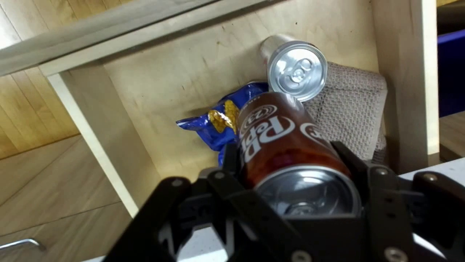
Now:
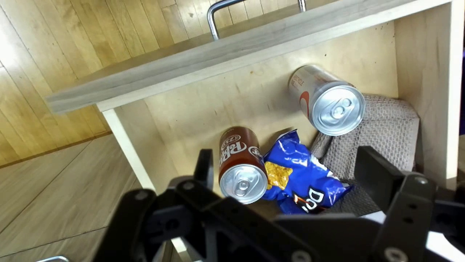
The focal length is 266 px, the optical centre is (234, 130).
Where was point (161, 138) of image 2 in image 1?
[128, 115]
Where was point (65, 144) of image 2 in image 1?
[62, 137]
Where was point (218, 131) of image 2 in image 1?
[187, 107]
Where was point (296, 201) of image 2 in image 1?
hidden
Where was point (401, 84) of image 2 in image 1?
[380, 57]
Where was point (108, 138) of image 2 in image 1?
hidden
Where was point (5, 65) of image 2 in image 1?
hidden
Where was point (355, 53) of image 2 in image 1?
[328, 21]
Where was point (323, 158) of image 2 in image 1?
hidden
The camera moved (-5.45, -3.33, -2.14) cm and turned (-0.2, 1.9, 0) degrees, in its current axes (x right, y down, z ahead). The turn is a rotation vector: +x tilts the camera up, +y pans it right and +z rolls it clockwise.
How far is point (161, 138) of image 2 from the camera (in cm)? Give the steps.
Match in image 1: (128, 115)
Lens distortion: small
Corrected for the turn = (128, 115) rotated by (0.2, -1.9, 0) degrees = (118, 114)
Parallax in x = 118 - 161 = -43 px
Pixels from centre = 118 - 234 = -116 px
Depth = (focal length × move right - pixels from centre × move ahead) / parallax = (266 × (-5.45) - (-116) × (-2.14)) / (-43) = (-1449.7 - 248.24) / (-43) = -1697.94 / (-43) = 39.5 cm
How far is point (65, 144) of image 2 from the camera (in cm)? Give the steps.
Match in image 1: (62, 137)
Lens distortion: small
Corrected for the turn = (62, 137) rotated by (0.2, -1.9, 0) degrees = (49, 136)
Parallax in x = 49 - 65 = -16 px
Pixels from centre = 49 - 234 = -185 px
Depth = (focal length × move right - pixels from centre × move ahead) / parallax = (266 × (-5.45) - (-185) × (-2.14)) / (-16) = (-1449.7 - 395.9) / (-16) = -1845.6 / (-16) = 115.3 cm
